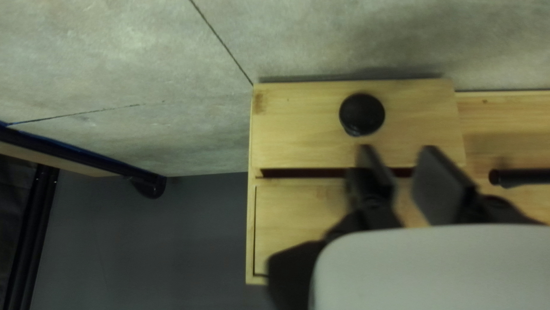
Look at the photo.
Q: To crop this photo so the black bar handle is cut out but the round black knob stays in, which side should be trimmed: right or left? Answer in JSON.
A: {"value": "right"}
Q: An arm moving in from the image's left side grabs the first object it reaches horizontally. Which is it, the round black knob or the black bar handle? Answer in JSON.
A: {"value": "the round black knob"}
